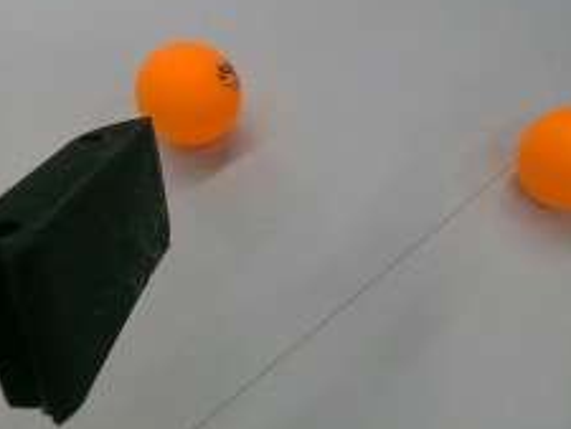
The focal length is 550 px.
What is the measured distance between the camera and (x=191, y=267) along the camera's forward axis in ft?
0.667

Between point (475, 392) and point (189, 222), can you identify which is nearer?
point (475, 392)

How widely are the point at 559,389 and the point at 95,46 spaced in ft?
0.801

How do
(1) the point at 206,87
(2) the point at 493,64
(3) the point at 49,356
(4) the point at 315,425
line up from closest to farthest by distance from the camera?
(3) the point at 49,356, (4) the point at 315,425, (1) the point at 206,87, (2) the point at 493,64

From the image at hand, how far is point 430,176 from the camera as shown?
0.224m

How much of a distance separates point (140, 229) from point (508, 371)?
140 mm

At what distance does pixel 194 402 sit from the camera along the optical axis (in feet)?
0.583

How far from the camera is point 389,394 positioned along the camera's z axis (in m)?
0.176

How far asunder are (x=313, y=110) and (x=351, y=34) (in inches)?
2.25

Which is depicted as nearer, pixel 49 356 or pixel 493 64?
pixel 49 356

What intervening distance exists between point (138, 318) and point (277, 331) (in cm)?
4.6

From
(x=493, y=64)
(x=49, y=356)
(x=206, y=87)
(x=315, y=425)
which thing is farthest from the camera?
(x=493, y=64)

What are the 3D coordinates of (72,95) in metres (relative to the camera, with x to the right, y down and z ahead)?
(-0.090, -0.052, 0.251)

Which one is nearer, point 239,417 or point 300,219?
point 239,417

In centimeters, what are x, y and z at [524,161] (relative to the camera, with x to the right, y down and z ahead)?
(9.3, -2.1, 20.2)

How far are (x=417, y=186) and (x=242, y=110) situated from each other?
0.274 ft

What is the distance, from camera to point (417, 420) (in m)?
0.172

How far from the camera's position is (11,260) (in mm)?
67

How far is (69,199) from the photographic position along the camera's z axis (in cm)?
7.5

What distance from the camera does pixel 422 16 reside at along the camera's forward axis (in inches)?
11.09

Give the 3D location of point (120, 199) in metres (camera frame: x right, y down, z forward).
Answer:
(-0.024, -0.002, 0.086)

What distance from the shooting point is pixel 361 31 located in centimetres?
27.4

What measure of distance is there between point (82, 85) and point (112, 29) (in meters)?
0.039
